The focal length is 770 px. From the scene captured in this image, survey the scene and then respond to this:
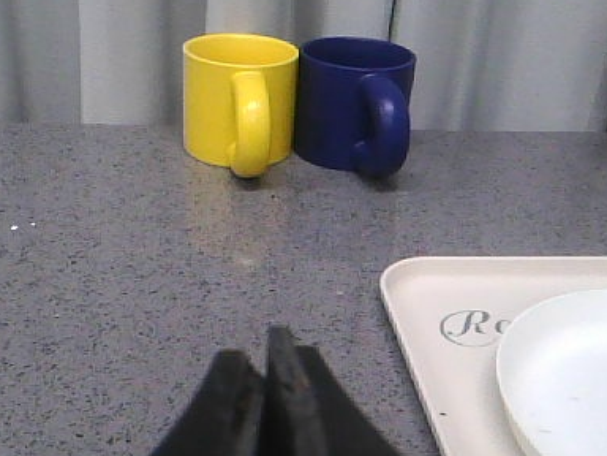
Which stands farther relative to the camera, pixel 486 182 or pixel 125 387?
pixel 486 182

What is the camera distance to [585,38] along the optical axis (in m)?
0.658

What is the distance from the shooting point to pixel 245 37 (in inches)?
24.47

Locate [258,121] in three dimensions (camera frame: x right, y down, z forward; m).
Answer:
(-0.031, -0.074, 0.534)

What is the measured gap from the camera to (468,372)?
15.21 inches

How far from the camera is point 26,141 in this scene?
0.615m

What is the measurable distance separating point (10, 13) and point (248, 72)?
0.743ft

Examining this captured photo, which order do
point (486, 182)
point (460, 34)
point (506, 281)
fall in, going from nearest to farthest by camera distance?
point (506, 281) → point (486, 182) → point (460, 34)

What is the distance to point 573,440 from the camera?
348 mm

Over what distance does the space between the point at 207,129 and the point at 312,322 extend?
0.222 metres

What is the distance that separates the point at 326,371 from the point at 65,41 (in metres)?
0.595

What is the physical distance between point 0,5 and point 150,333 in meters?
0.363

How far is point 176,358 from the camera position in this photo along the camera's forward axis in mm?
381

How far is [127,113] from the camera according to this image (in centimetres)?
65.7

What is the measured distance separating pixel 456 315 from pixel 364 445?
0.351 metres

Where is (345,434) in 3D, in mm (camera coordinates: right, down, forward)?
(5, 24, 91)

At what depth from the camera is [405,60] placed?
60.6cm

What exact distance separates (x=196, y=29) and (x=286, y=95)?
12.3 centimetres

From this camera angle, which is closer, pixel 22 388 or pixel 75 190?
pixel 22 388

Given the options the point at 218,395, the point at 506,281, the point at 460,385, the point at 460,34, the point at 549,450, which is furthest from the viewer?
the point at 460,34

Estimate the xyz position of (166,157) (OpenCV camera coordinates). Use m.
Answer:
(-0.107, -0.055, 0.602)

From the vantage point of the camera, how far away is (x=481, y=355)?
400 mm

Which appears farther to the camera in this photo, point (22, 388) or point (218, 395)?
point (22, 388)
